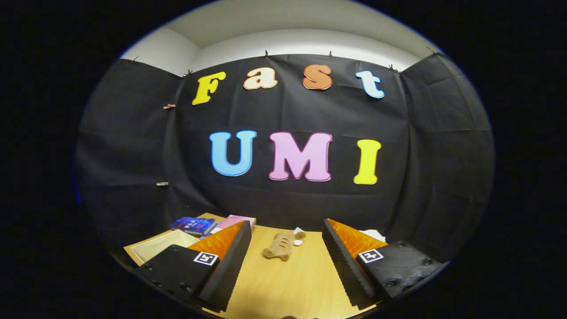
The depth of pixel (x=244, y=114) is 840 mm.
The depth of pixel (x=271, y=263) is 458 mm.
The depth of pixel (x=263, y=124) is 829 mm.
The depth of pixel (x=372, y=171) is 776 mm.
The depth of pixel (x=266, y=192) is 850 mm.
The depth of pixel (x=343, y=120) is 779 mm.
